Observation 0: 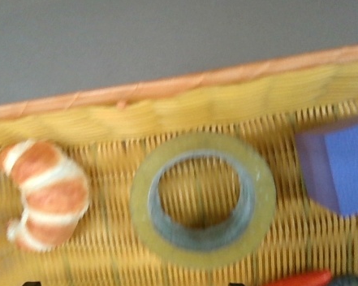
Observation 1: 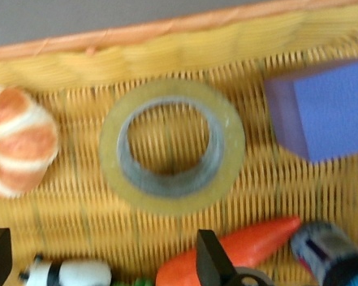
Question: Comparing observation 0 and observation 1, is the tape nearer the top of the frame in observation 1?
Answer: yes

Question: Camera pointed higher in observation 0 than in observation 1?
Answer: yes

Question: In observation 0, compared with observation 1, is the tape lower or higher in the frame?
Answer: lower

